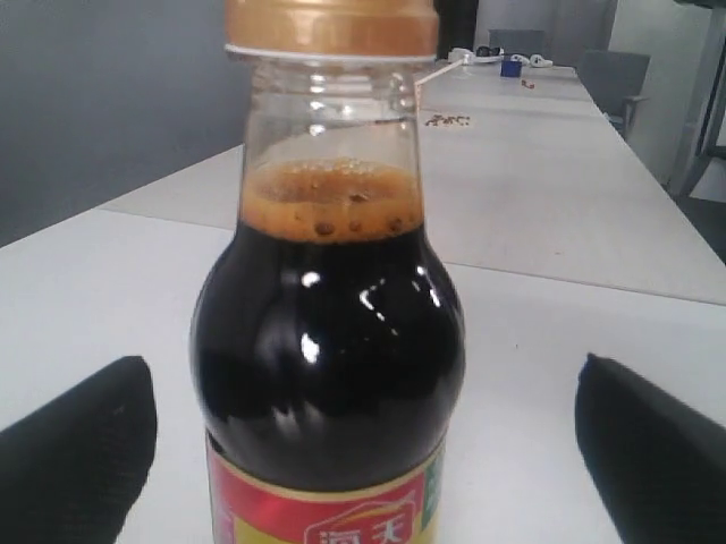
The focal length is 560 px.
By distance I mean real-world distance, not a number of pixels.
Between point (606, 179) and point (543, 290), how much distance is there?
39.1 centimetres

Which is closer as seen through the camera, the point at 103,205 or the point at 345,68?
the point at 345,68

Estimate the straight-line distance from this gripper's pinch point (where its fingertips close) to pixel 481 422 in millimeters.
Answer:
237

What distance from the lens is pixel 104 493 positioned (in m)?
0.099

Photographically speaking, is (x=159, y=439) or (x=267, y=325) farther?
(x=159, y=439)

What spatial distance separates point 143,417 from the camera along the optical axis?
4.42 inches

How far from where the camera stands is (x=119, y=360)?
4.48 inches

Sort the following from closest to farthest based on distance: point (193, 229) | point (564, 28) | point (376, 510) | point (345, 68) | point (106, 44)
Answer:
point (345, 68) < point (376, 510) < point (193, 229) < point (106, 44) < point (564, 28)

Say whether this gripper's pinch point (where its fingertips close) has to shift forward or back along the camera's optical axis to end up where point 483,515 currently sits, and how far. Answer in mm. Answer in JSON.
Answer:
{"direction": "forward", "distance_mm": 153}

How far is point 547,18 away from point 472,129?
1.764 meters

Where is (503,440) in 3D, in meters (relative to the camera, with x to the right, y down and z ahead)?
(0.081, 0.110, 0.320)

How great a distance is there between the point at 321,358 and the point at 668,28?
2.550m

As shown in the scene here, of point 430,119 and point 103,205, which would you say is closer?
point 103,205

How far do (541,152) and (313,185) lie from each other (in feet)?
3.014

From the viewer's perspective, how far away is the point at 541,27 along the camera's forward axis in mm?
2547

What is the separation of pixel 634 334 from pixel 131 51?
3.402 feet

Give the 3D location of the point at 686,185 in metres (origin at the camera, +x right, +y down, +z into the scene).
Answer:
(1.037, -0.196, 1.796)

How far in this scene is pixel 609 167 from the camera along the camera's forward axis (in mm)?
872

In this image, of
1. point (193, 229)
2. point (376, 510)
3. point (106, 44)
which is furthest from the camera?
point (106, 44)

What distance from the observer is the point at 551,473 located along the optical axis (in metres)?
0.298

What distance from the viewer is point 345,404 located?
0.098 m

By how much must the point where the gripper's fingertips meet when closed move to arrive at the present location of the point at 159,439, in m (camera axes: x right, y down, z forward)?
(-0.112, 0.073, 0.188)

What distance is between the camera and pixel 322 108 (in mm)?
93

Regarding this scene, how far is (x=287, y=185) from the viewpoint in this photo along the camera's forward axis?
9.8 centimetres

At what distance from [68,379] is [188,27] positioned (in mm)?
1078

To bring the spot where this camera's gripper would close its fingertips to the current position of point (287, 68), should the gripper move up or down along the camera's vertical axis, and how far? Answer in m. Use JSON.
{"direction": "up", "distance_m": 0.061}

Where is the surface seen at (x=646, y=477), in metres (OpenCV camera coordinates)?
(0.048, 0.039, 0.095)
